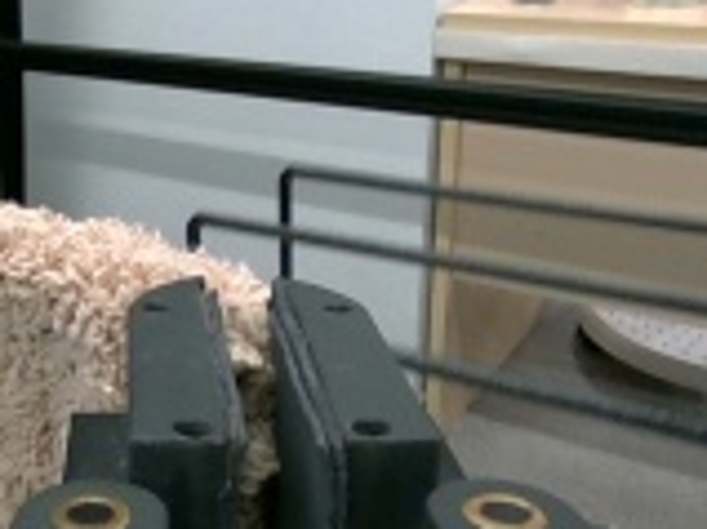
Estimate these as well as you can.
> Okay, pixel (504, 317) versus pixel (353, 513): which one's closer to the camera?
pixel (353, 513)
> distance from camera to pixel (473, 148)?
1.53 m
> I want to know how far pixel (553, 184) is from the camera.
1.49 m
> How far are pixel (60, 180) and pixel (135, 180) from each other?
0.19 m
